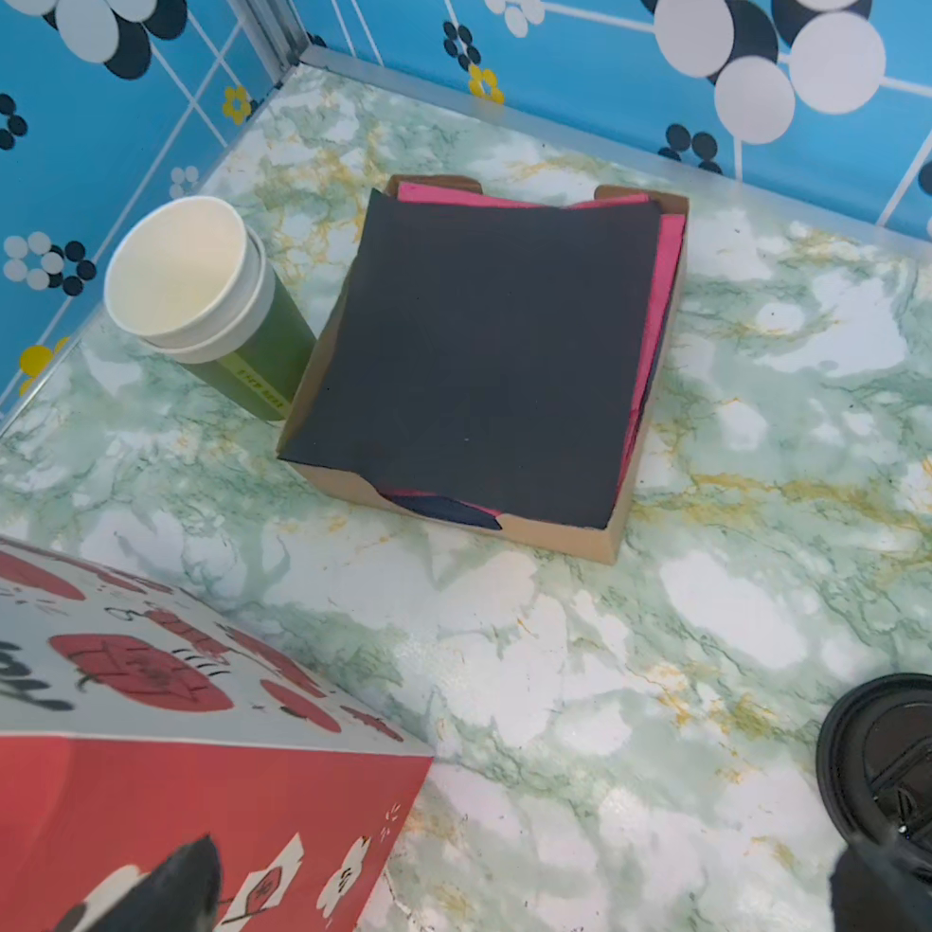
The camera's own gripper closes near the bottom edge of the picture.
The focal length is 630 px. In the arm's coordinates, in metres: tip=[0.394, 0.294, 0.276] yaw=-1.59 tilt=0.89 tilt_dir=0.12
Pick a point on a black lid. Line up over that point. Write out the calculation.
Black lid: pixel (927, 769)
Where the gripper would land: (592, 838)
Offset right in the picture: about 0.152 m
Offset up in the picture: about 0.030 m
Picture right, in the arm's axes = (cos(yaw), sin(yaw)) = (cos(-1.59), sin(-1.59)) = (-0.019, -1.000)
Picture up, in the arm's axes = (-sin(yaw), cos(yaw)) = (1.000, -0.019)
Move = offset right * picture right + offset up * picture up = 0.152 * (-0.019, -1.000) + 0.030 * (1.000, -0.019) = (0.027, -0.153) m
Goal = tip + move = (0.394, 0.294) + (0.027, -0.153) = (0.421, 0.141) m
Length of the move = sqrt(0.027^2 + (-0.153)^2) = 0.155 m
Lined up before the move (within 0.02 m)? 0.155 >= 0.02, so no
